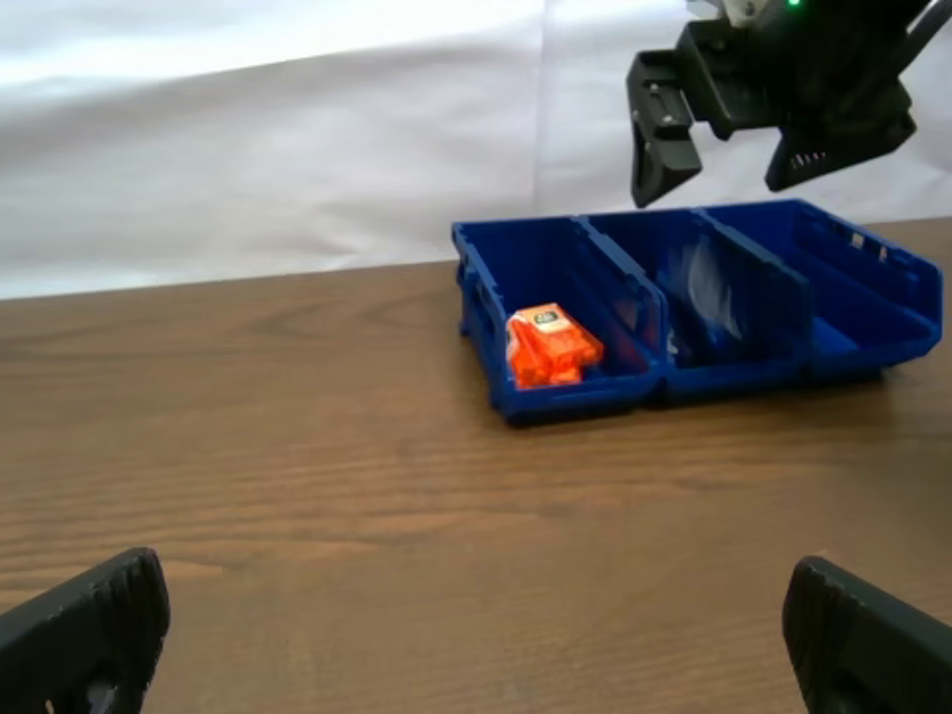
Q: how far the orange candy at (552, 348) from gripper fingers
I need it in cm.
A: 32.0 centimetres
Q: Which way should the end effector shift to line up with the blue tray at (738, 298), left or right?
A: right
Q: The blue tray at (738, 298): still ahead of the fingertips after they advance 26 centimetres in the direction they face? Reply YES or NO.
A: YES
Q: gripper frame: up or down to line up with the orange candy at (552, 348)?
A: down
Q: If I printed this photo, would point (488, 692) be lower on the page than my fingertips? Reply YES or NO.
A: YES
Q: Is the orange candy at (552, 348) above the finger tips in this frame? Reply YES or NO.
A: YES
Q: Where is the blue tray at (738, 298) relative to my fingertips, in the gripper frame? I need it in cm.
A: right by 17.2 centimetres, down by 9.1 centimetres, forward by 36.6 centimetres
